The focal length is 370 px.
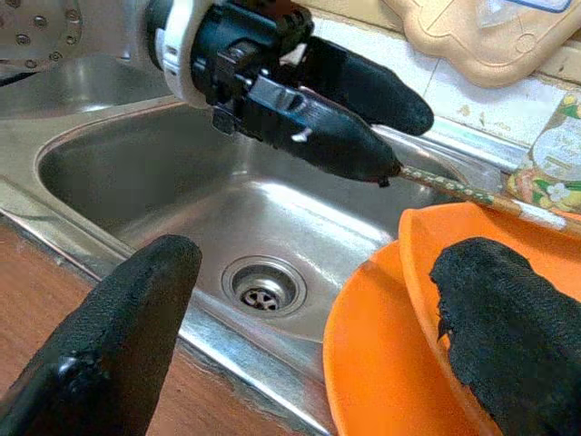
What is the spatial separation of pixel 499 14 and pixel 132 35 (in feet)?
1.45

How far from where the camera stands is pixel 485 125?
502 mm

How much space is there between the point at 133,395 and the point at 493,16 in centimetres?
53.4

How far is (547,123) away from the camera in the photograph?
38.2 cm

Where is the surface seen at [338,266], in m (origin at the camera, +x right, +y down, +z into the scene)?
(0.065, 0.069, 0.489)

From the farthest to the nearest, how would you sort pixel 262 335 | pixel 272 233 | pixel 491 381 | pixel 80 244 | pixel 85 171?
pixel 272 233 → pixel 85 171 → pixel 80 244 → pixel 262 335 → pixel 491 381

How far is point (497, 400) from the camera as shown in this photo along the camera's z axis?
0.07 metres

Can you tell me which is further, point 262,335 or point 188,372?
point 262,335

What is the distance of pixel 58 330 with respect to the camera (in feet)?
0.21

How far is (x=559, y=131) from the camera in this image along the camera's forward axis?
1.210ft

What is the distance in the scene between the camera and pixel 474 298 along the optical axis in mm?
82

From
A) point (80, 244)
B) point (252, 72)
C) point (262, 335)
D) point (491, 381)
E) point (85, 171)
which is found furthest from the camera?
point (85, 171)

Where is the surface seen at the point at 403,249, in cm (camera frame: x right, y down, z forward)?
(4.6, 1.4, 14.6)

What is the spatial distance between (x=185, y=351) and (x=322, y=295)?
294 mm

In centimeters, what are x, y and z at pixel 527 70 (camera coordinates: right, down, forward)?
(29.6, -18.0, 44.9)

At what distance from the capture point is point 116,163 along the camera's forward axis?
38.7 cm

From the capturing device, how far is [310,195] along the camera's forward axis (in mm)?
567

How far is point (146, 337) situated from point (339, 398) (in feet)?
0.31

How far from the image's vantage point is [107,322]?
0.206ft

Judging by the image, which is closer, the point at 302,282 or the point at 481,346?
the point at 481,346

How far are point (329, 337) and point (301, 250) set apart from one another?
342 mm

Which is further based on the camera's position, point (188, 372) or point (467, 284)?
point (188, 372)

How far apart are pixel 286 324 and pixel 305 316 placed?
26mm
